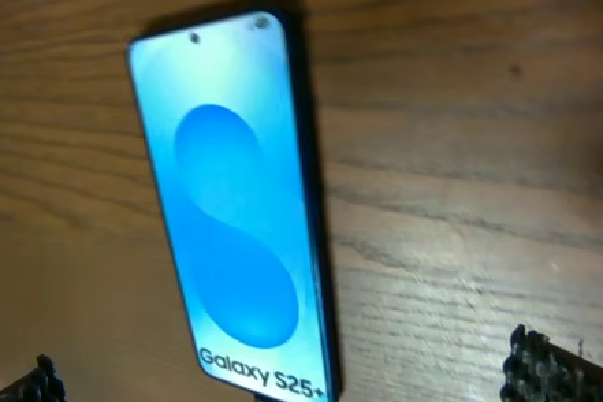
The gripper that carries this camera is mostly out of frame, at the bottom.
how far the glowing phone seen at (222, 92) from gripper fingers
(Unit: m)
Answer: approx 0.102 m
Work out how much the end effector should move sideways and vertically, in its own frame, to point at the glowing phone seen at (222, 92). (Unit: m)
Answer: left by 0.017 m and up by 0.050 m
